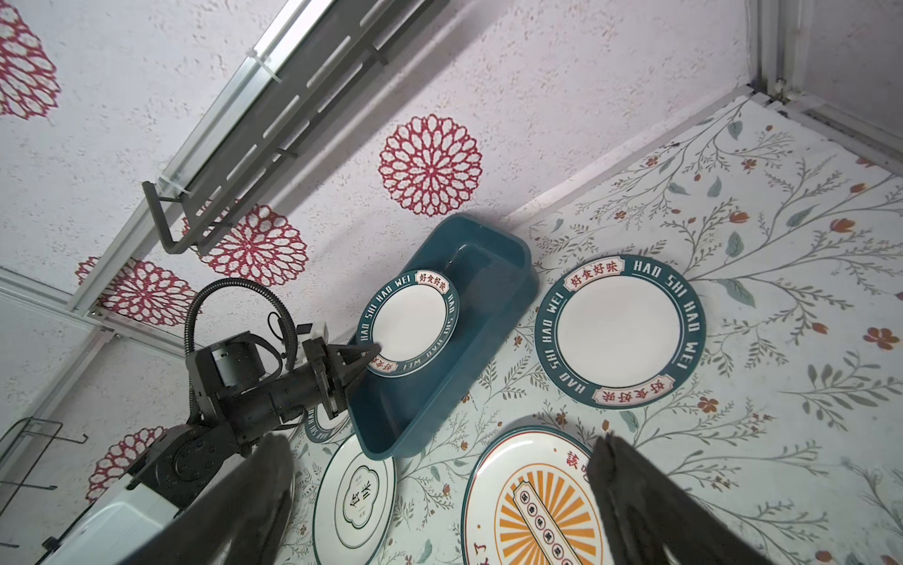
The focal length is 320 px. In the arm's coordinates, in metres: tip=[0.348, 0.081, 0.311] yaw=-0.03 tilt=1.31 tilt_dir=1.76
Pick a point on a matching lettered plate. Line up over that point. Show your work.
Matching lettered plate: pixel (620, 331)
Spot straight below the gripper: (666, 543)
Offset right in the picture: about 0.032 m, after correcting for the viewing angle (in raw pixels, the point is left of the landing spot)
Offset up in the picture: about 0.182 m
Picture right, in the arm's axes = (cos(yaw), sin(yaw)) = (cos(-0.03), sin(-0.03)) = (1.000, -0.030)
Picture up, in the arm's axes = (-sin(yaw), cos(yaw)) = (0.030, 1.000)
Move = offset right * picture right + offset up * picture up = 0.032 * (1.000, -0.030) + 0.182 * (0.030, 1.000) = (0.037, 0.181) m
Target = tip + move = (0.348, 0.081) + (0.037, 0.181) = (0.385, 0.262) m
Length of the move = sqrt(0.037^2 + 0.181^2) = 0.185 m
Lined up before moving (within 0.02 m)? 0.185 >= 0.02, so no
